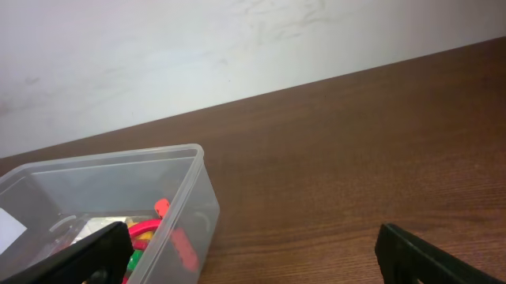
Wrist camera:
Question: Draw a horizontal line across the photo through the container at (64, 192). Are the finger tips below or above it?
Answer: below

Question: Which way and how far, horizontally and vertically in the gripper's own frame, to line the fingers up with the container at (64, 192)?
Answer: left 28.6 centimeters and down 16.2 centimeters

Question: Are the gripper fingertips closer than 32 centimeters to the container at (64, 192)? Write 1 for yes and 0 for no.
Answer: 0

